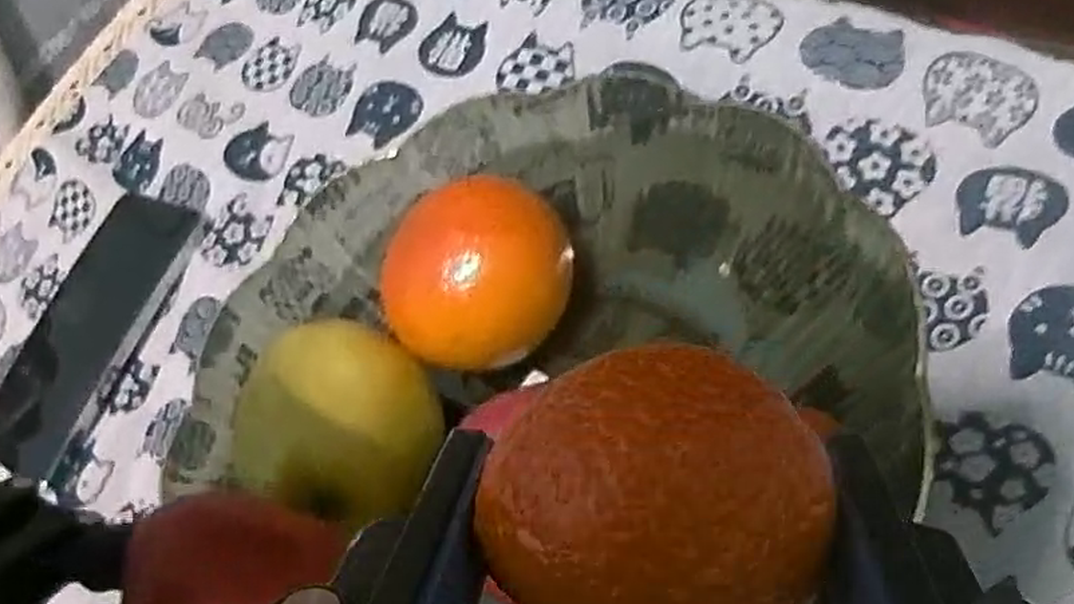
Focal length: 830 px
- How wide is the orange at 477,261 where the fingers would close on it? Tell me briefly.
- Around 6.1 centimeters across.
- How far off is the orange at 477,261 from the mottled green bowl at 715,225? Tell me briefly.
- Somewhere around 9.0 centimeters.
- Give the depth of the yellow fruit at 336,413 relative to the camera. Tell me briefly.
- Its depth is about 23.2 centimeters.
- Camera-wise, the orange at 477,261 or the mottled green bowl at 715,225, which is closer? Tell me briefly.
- The closer one is the orange.
